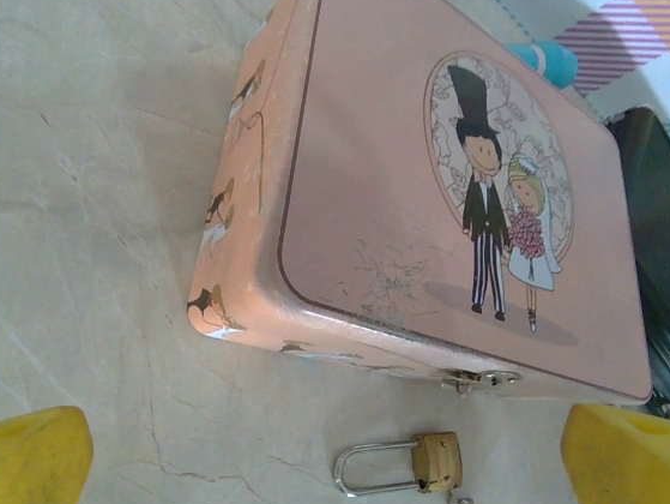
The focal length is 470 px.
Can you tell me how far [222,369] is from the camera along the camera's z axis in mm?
211

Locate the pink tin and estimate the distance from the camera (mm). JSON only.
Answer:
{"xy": [460, 192], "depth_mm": 205}

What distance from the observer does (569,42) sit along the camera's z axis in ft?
1.663

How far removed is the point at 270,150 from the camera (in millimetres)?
164

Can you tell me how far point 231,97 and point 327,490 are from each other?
0.206 meters

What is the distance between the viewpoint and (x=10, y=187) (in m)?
0.179

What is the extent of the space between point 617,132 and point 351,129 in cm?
36.1

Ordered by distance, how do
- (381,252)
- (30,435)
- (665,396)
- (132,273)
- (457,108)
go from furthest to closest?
(665,396) → (457,108) → (132,273) → (381,252) → (30,435)

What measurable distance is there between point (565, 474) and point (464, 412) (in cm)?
11.3

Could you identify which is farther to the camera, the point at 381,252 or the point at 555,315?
the point at 555,315

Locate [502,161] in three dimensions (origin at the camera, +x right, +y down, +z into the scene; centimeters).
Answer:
(8.1, -4.4, 23.1)

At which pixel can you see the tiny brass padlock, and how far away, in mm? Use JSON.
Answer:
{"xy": [435, 462], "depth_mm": 253}

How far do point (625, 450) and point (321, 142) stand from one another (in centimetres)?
12.4

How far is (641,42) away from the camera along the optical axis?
0.490 m

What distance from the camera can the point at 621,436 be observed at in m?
0.079

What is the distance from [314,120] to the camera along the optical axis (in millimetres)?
165

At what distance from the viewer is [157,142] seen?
0.220 m

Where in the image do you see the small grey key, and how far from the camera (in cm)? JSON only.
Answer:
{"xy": [458, 503], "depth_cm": 27.4}

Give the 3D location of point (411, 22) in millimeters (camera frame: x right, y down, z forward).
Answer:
(35, -105, 215)

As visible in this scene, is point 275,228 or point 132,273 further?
point 132,273
